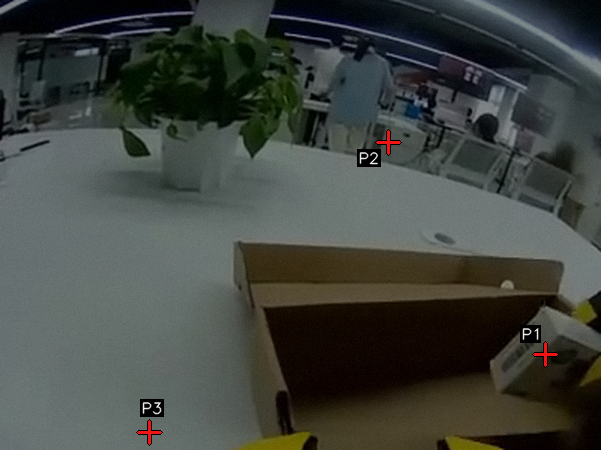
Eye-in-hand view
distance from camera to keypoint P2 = 3.0 metres
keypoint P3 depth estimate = 0.2 metres
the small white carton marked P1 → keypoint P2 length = 3.0 metres
